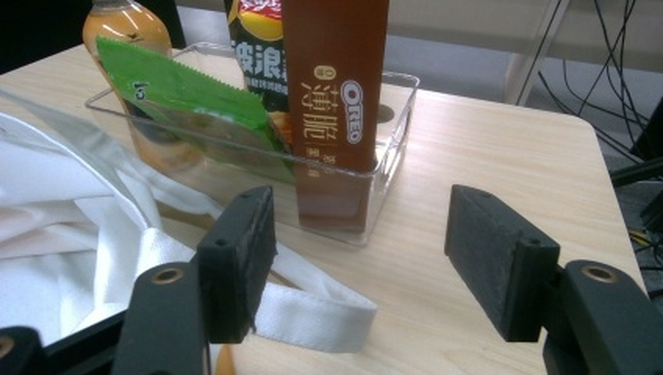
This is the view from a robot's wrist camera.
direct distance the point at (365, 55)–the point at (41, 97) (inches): 20
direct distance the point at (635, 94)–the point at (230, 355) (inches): 81
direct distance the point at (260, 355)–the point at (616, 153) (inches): 69
